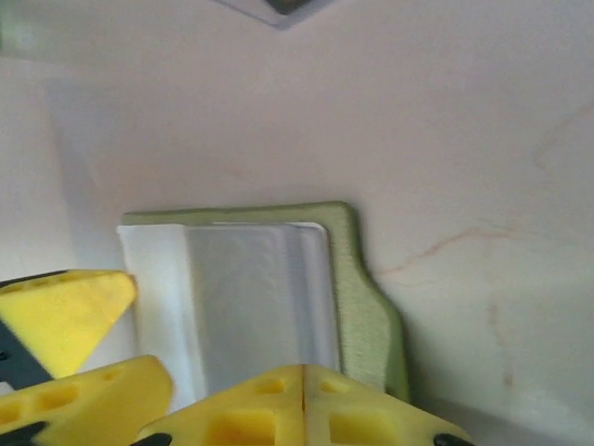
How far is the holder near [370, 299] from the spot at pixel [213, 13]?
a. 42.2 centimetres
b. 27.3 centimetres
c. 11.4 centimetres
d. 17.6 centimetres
c
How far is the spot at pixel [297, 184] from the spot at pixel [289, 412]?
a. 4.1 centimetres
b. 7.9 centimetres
b
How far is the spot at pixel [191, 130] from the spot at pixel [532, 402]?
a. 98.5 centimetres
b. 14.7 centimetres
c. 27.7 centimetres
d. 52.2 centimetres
b
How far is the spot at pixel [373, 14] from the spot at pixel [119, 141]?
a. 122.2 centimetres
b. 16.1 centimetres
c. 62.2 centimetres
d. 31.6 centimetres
b
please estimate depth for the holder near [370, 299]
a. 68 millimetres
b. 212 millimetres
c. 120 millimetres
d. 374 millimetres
c
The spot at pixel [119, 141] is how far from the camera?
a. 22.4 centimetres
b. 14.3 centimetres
a
